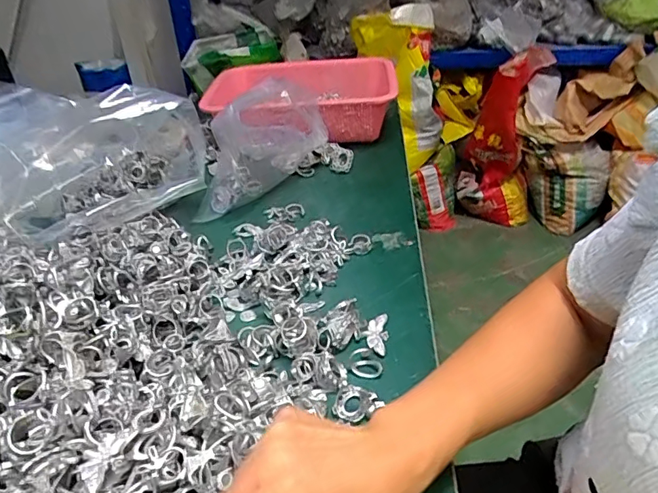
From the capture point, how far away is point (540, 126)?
72.41 inches

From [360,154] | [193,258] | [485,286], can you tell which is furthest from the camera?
[485,286]

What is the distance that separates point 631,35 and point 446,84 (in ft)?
2.203

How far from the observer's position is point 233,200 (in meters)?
0.665

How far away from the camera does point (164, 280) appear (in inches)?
18.58

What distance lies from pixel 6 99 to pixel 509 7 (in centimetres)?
179.2

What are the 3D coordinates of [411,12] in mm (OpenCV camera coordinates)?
(275, -776, 1675)

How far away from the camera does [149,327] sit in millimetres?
450

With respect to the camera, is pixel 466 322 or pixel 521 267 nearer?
pixel 466 322

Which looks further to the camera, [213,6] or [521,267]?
[213,6]

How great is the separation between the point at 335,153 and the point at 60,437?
0.530 m

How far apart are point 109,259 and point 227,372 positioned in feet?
0.527

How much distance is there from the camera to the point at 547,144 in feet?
5.968

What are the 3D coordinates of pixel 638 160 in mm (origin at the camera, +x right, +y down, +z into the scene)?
(1023, -285, 1667)

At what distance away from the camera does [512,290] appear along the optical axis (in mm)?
1639

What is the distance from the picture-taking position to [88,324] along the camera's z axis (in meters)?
0.396

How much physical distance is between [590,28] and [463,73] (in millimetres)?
492

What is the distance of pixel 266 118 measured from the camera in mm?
687

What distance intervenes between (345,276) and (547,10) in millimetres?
1838

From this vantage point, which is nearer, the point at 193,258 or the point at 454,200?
the point at 193,258

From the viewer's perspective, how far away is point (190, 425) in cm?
34.4

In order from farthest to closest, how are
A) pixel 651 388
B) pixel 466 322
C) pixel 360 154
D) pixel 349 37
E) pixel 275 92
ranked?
pixel 349 37 > pixel 466 322 > pixel 360 154 > pixel 275 92 > pixel 651 388

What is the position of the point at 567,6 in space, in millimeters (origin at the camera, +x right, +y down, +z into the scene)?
(897, -901, 1894)
